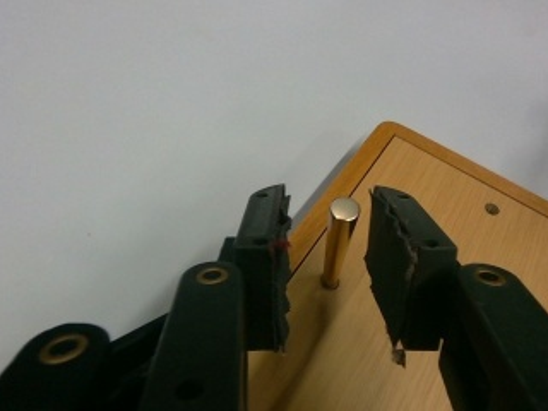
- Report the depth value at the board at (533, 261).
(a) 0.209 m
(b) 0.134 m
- b
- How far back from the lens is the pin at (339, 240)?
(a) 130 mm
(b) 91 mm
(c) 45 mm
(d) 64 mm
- b
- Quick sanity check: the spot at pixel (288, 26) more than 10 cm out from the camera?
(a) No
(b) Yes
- b
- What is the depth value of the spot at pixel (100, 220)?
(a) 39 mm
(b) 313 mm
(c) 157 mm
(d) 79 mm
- c
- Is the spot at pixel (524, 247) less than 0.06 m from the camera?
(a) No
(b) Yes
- a
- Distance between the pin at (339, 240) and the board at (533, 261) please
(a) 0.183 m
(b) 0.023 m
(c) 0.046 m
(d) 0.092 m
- d
